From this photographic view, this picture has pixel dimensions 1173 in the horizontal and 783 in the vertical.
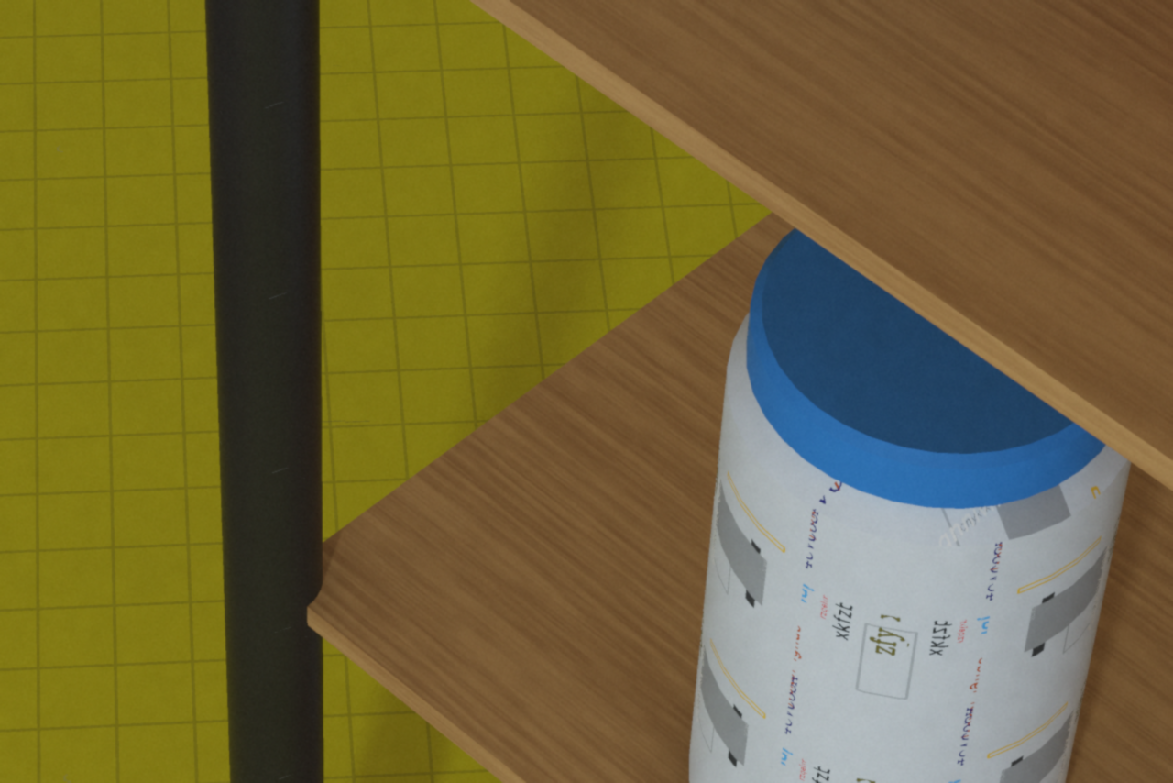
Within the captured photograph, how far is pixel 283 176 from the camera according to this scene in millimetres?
840

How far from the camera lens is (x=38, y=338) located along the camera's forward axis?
4.240ft

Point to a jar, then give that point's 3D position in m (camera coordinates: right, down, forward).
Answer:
(892,550), at (0.057, 0.029, 0.796)

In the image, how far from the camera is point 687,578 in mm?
952

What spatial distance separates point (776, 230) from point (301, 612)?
16.2 centimetres

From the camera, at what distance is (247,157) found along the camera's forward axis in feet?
2.739

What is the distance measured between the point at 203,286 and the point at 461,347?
0.082m

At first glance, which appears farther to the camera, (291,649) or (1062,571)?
(291,649)

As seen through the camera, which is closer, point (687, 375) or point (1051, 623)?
point (1051, 623)

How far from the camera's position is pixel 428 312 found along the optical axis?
4.286 ft

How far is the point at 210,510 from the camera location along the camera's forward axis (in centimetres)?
125.0

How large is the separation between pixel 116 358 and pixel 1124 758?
1.493ft

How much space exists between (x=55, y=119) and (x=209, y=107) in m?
0.529

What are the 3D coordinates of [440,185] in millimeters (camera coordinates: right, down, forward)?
(-46, -64, 1343)

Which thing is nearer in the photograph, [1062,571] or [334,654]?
[1062,571]

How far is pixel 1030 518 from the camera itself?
2.610 feet

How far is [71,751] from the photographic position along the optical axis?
1.189 meters

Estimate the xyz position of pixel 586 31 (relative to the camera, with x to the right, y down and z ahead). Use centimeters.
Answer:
(0.0, -6.3, 75.4)
